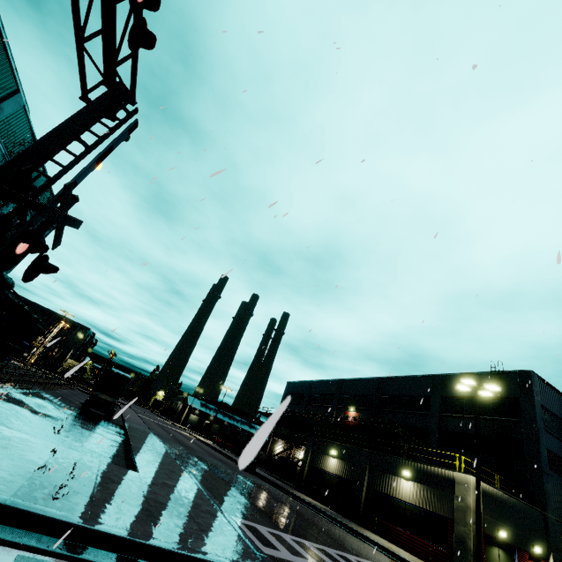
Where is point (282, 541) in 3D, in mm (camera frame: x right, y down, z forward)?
(66, 8791, 9499)

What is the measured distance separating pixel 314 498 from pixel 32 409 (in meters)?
23.3

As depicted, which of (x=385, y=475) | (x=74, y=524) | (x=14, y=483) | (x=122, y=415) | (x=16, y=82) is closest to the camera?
(x=74, y=524)

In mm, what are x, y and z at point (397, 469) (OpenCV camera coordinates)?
(8483, 13755, 20501)

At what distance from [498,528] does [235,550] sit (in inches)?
749

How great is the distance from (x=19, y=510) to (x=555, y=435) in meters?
33.1

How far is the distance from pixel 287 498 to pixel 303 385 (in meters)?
31.5

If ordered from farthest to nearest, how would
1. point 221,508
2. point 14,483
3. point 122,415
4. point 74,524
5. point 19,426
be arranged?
point 122,415 > point 19,426 > point 221,508 > point 14,483 > point 74,524

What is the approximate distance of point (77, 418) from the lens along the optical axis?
18.7 m

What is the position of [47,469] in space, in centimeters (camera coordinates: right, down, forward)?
(-518, 420, 625)

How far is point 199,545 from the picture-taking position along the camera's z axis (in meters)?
5.63

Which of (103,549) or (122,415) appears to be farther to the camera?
(122,415)

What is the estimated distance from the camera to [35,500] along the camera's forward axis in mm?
4705

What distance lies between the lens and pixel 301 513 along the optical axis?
16.7m

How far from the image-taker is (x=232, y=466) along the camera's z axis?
92.0 ft

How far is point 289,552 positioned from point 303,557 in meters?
0.49

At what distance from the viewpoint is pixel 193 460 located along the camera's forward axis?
65.8ft

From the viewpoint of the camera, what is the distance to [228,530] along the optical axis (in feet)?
23.8

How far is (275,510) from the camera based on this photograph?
14451 mm

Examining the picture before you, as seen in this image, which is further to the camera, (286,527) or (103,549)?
(286,527)

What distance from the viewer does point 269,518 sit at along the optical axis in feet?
39.6

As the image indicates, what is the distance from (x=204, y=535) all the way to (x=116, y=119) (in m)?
10.8

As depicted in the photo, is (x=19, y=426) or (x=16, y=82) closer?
(x=19, y=426)
